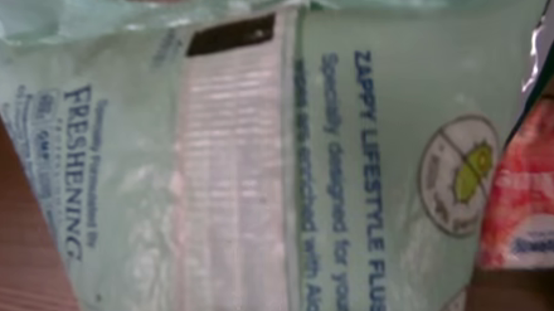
the point at (530, 174) range from camera: 17 cm.
dist the point at (11, 173) to the point at (486, 283): 26 cm.
the point at (520, 242) depth value: 17 cm.
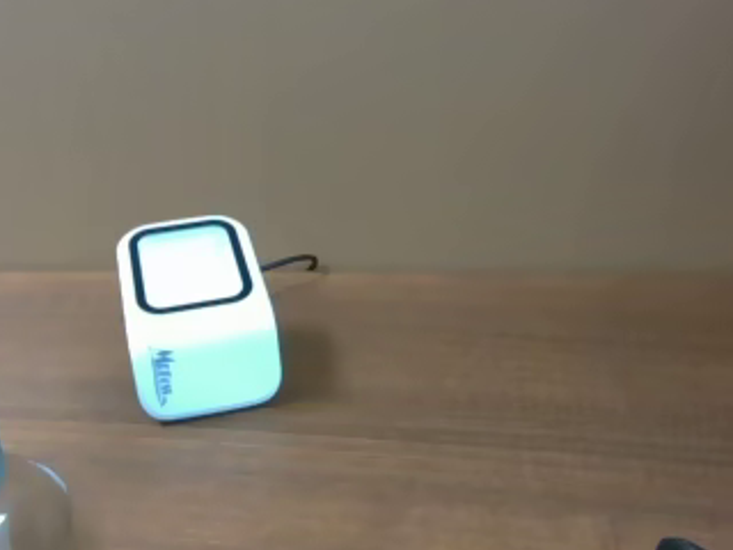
the point at (344, 90) range from camera: 58 cm.
dist the point at (344, 90) to the point at (722, 393): 33 cm.
the point at (418, 493) depth value: 38 cm.
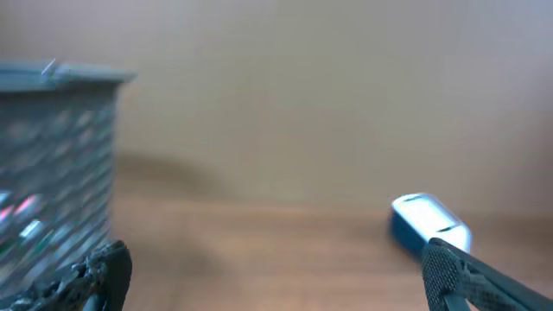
the point at (342, 47) range from camera: 57 cm.
dist the point at (499, 26) to the point at (109, 92): 72 cm.
the point at (359, 32) depth value: 56 cm.
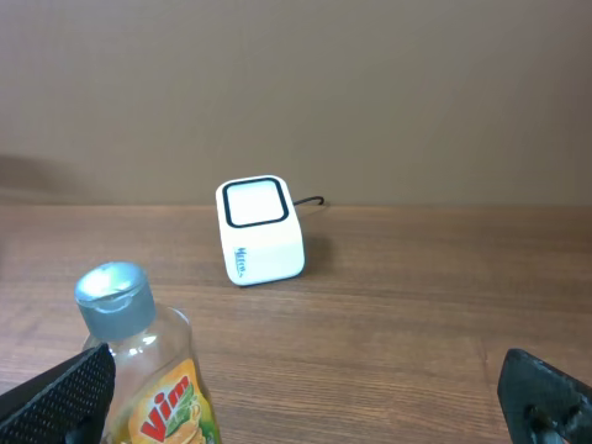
the point at (553, 410) range from camera: 7 cm.
dist the point at (382, 339) to the point at (553, 410): 29 cm.
the point at (551, 69) depth value: 49 cm.
